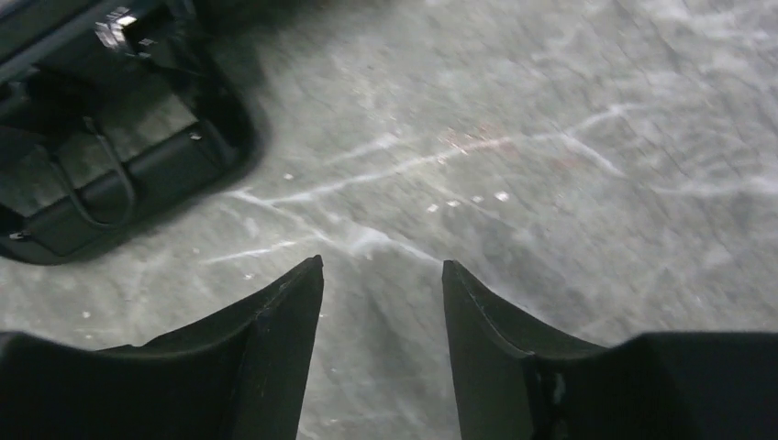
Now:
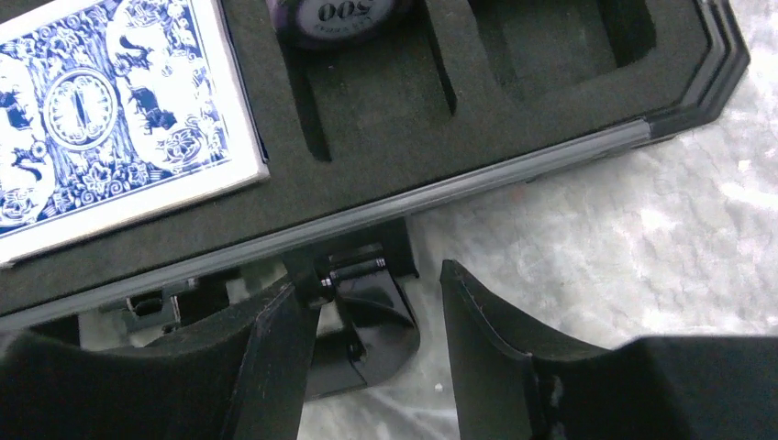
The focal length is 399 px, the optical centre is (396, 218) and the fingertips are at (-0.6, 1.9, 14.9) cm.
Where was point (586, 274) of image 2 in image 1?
[389, 56]
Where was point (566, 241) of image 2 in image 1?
[368, 33]
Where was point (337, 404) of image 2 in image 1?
[209, 212]
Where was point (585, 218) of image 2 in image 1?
[380, 11]
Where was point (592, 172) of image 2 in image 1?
out of view
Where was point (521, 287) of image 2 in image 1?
[338, 78]
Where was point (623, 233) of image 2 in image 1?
[411, 15]
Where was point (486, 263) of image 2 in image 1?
[308, 64]
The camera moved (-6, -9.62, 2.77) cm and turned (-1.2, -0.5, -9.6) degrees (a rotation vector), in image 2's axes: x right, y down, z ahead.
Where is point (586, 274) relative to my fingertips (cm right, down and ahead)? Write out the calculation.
Same point in image 1: (389, 56)
Lens distortion: small
Without the rotation = (389, 56) rotated by (1.2, 0.5, 9.6) degrees = (420, 48)
Disparity in y = 48 − 274 = -226 px
Pixels from centre = 48 − 218 = -170 px
Depth = (focal length × move down − pixels from centre × move ahead) ÷ disparity = (399 × (-9.62) − (-170) × 2.77) ÷ (-226) = (-3838.38 − (-470.9)) ÷ (-226) = -3367.48 ÷ (-226) = 14.9 cm
Right of the camera = (x − centre x) × depth ÷ focal length = (586 − 396) × 14.9 ÷ 399 = 7.1 cm
Down from the camera = (y − centre y) × depth ÷ focal length = (274 − 218) × 14.9 ÷ 399 = 2.1 cm
Offset = (right, down, depth) − fingertips = (7.1, 2.1, 14.9) − (-0.6, 1.9, 14.9) = (7.7, 0.2, 0.0) cm
Is that point where the fingertips would close? no
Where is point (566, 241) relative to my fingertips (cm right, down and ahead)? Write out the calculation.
Same point in image 1: (368, 33)
Lens distortion: small
Without the rotation = (368, 33) rotated by (1.2, 0.5, 9.6) degrees = (403, 21)
Disparity in y = 21 − 241 = -220 px
Pixels from centre = 21 − 218 = -197 px
Depth = (focal length × move down − pixels from centre × move ahead) ÷ disparity = (399 × (-9.62) − (-197) × 2.77) ÷ (-220) = (-3838.38 − (-545.69)) ÷ (-220) = -3292.69 ÷ (-220) = 15.0 cm
Right of the camera = (x − centre x) × depth ÷ focal length = (566 − 396) × 15.0 ÷ 399 = 6.4 cm
Down from the camera = (y − centre y) × depth ÷ focal length = (241 − 218) × 15.0 ÷ 399 = 0.9 cm
Offset = (right, down, depth) − fingertips = (6.4, 0.9, 15.0) − (-0.6, 1.9, 14.9) = (7.0, -1.0, 0.1) cm
Is that point where the fingertips would close? no
